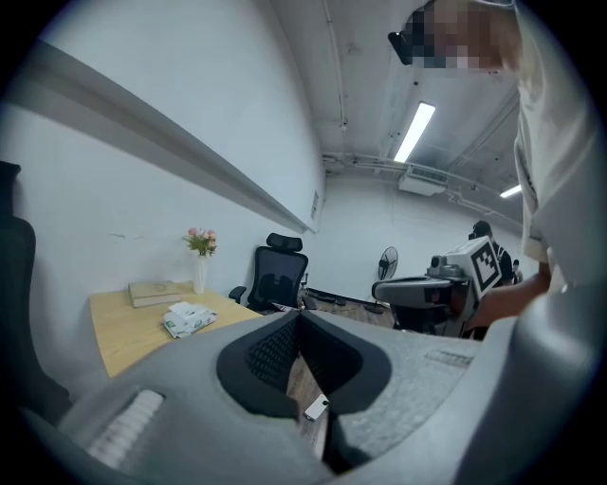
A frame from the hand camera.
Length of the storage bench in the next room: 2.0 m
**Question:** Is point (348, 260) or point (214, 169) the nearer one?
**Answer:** point (214, 169)

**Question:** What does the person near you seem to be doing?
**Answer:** Operating hand-held grippers

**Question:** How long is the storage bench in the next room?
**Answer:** The storage bench in the next room is 2.0 m long.

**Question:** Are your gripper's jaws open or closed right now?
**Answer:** Slightly open

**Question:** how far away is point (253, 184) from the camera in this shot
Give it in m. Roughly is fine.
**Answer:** roughly 1.0 m

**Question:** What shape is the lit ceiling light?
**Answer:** Long, thin rectangle

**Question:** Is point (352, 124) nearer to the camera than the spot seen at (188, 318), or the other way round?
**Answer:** the spot seen at (188, 318)

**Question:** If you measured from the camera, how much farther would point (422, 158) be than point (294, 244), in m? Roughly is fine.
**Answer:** roughly 0.7 m

